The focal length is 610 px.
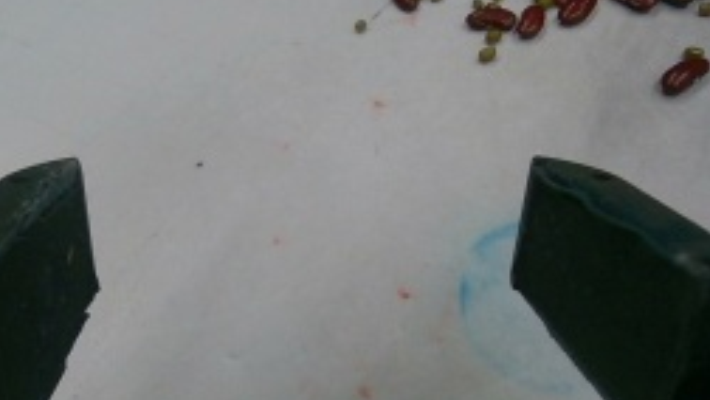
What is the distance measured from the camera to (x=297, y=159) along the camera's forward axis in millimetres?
202

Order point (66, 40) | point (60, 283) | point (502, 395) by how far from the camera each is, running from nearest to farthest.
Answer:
point (60, 283)
point (502, 395)
point (66, 40)

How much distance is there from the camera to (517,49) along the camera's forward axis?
0.219 meters

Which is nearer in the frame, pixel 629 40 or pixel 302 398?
pixel 302 398

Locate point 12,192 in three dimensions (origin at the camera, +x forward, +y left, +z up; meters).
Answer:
(0.088, 0.053, 0.001)

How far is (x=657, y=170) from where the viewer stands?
183 millimetres

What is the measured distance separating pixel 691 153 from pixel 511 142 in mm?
48

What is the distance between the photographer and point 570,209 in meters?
0.099

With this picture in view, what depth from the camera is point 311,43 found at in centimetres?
23.5

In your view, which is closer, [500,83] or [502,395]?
[502,395]

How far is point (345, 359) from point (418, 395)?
0.068 feet

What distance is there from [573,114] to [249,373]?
12.5cm

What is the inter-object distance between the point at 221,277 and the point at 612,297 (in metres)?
0.116

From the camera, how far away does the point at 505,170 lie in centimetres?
18.9

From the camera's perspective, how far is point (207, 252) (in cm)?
18.4

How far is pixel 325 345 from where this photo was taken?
0.161 m

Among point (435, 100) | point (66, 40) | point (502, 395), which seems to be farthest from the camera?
point (66, 40)

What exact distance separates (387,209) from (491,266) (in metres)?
0.034

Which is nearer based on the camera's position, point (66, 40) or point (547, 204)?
point (547, 204)

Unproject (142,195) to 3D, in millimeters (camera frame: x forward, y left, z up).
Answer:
(201, 72, 2)

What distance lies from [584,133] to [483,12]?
62 mm

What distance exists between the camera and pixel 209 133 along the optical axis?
21.4cm

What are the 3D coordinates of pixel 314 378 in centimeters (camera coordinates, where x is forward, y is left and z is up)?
(15.6, 1.1, -4.7)
